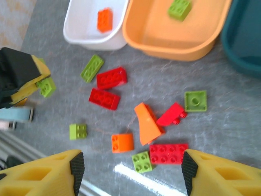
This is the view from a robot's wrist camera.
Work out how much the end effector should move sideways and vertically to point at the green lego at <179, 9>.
Slide 0.087 m to the right and 0.090 m up.
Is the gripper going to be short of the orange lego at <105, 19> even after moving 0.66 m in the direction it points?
No
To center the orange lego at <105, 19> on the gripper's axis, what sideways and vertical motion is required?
0.064 m to the left and 0.072 m up to line up with the orange lego at <105, 19>.
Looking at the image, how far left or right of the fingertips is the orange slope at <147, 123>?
Estimate: 0.025 m to the right.
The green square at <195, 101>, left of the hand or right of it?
I'm going with right.
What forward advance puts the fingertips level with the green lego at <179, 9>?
About 0.266 m, forward only.
